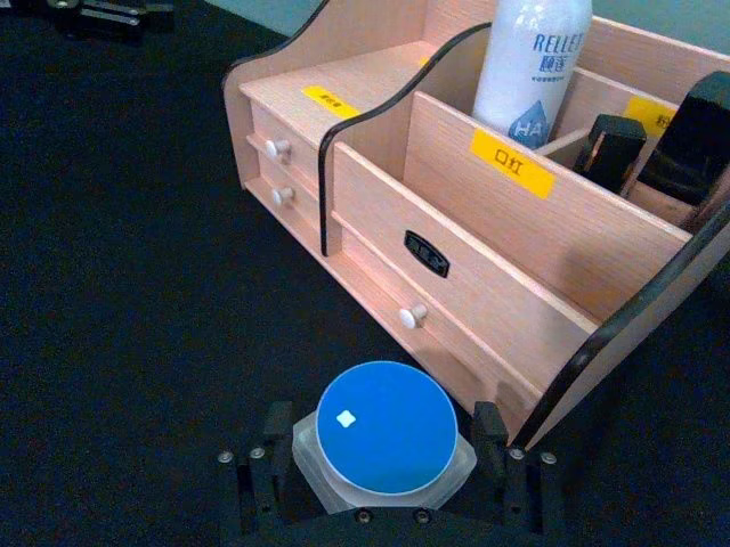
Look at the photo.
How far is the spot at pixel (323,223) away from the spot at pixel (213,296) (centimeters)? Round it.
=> I'd say 8 cm.
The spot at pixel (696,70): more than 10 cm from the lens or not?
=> Yes
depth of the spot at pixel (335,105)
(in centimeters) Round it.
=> That's 29 cm.
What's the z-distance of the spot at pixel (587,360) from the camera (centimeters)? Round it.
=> Maybe 15 cm.
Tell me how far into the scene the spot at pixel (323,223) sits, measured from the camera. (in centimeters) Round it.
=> Somewhere near 28 cm.
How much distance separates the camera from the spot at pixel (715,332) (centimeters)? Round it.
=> Somewhere near 27 cm.
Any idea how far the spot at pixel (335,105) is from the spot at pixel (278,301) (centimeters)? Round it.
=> Straight line: 13 cm.
